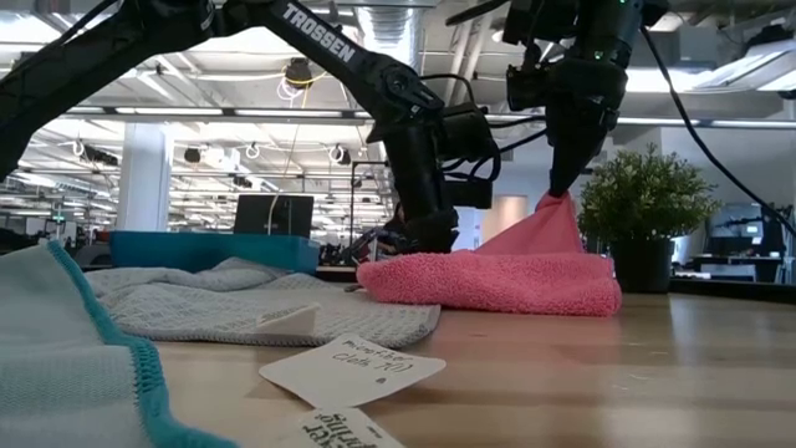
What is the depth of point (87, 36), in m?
0.40
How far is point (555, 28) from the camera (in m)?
0.41
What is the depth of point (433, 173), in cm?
47.7
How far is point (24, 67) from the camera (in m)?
0.39
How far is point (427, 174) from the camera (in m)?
0.48
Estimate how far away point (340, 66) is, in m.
0.47
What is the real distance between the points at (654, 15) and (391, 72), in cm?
27.6
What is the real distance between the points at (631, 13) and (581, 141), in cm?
12.9
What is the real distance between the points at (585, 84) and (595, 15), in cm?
12.1
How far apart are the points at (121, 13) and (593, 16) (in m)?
0.48
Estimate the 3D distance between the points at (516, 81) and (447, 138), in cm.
11.0
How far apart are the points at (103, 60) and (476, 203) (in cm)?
41.7
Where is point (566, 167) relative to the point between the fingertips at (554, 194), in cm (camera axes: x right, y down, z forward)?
0.8, -2.7, -1.3
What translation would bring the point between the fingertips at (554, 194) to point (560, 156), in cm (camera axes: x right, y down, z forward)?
0.2, -3.8, -1.2
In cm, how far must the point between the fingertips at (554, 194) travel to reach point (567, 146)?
5.0
